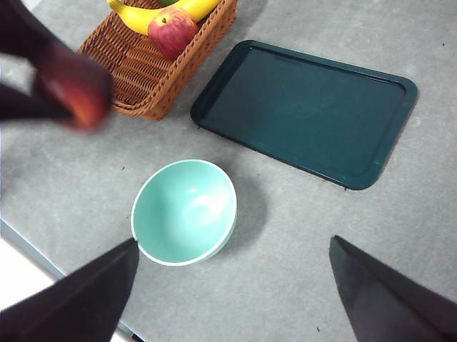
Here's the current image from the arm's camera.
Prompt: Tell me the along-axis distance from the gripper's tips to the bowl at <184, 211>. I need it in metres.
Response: 0.254

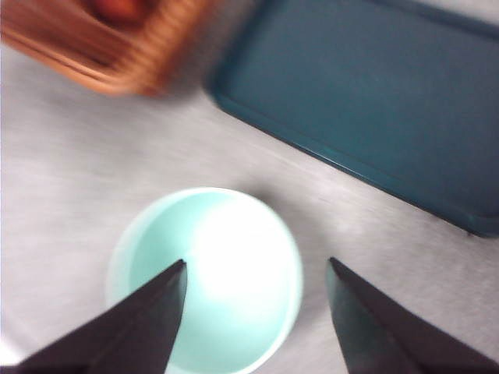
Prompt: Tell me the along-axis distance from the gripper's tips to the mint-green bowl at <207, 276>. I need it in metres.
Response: 0.128

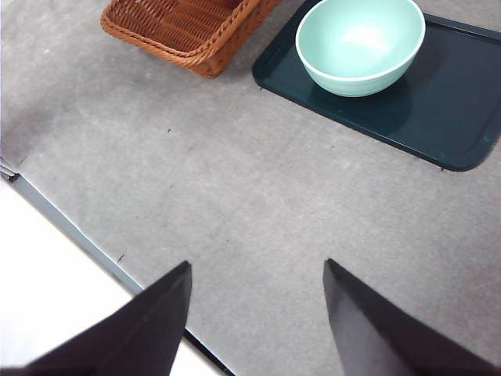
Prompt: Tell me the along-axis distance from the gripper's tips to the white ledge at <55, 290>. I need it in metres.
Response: 0.208

